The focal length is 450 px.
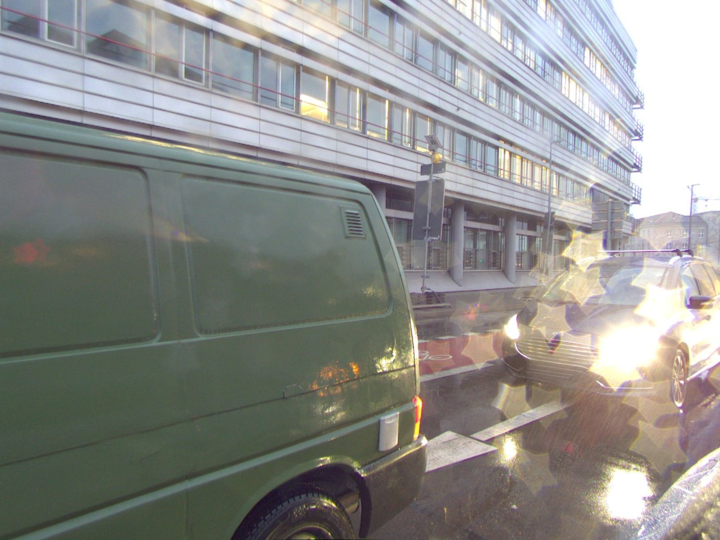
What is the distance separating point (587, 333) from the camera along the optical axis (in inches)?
194

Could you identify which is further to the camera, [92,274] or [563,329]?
[563,329]

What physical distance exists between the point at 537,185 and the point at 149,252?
2821cm

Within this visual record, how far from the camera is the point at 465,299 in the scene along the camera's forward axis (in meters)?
18.4

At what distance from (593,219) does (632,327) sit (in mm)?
33563

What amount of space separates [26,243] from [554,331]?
17.0 ft

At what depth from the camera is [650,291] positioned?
6.50 m

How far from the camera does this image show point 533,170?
26.7 meters

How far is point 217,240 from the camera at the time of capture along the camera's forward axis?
148cm

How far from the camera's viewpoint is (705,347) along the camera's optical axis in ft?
19.0

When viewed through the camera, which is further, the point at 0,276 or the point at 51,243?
the point at 51,243

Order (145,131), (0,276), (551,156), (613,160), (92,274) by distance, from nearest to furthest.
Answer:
(0,276)
(92,274)
(145,131)
(551,156)
(613,160)

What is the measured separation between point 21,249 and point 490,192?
2293cm

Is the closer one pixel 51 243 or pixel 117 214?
pixel 51 243

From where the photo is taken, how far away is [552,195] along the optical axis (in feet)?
91.2

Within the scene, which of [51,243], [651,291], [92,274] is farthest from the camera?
[651,291]

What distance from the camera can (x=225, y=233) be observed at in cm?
139

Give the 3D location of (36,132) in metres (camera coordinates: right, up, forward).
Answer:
(-0.84, 0.34, 1.10)

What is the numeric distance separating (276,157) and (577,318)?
4.57 meters

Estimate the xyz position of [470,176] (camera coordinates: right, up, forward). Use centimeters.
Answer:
(506, 416, 2100)

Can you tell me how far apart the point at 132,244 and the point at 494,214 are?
26167 mm

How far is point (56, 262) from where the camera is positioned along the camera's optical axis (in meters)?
1.16

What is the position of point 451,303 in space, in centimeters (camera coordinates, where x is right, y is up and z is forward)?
(316, -113, 1595)
